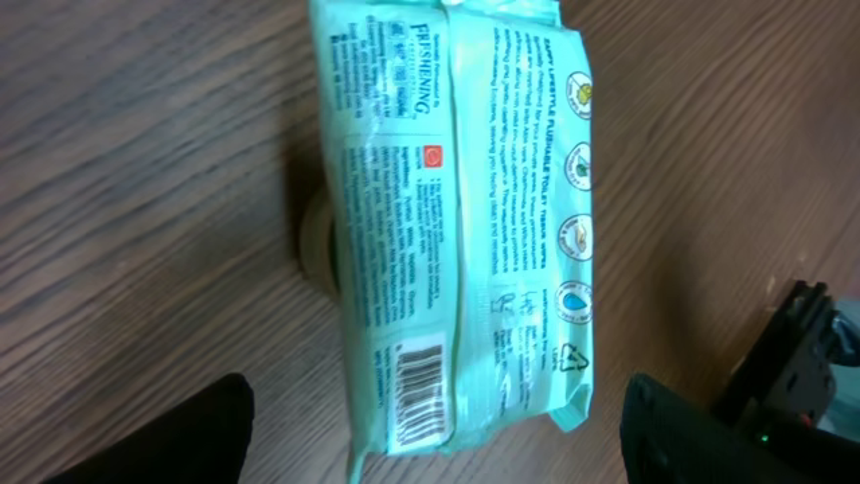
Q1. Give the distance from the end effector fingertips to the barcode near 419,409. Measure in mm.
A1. 14 mm

